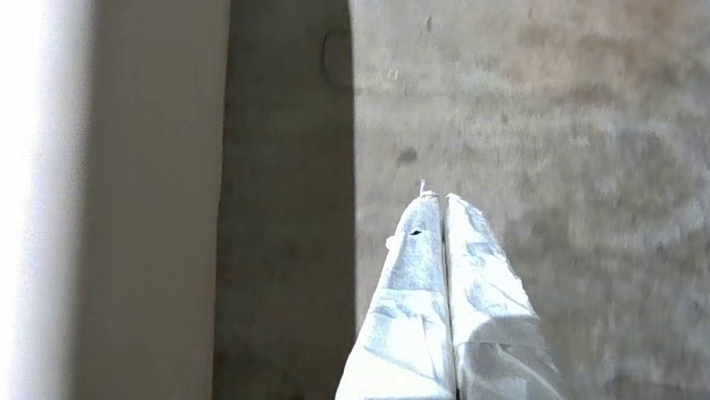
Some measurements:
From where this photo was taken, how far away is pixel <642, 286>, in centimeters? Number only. 61.5
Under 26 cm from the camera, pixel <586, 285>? No.
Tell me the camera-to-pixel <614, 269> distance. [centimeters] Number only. 62.1
